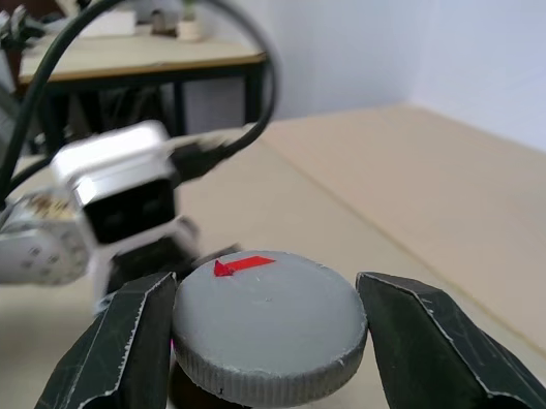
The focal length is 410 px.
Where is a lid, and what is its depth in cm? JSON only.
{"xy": [272, 324], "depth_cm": 9.4}
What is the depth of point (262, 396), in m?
0.083
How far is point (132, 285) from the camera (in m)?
0.088
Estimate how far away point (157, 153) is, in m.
0.192
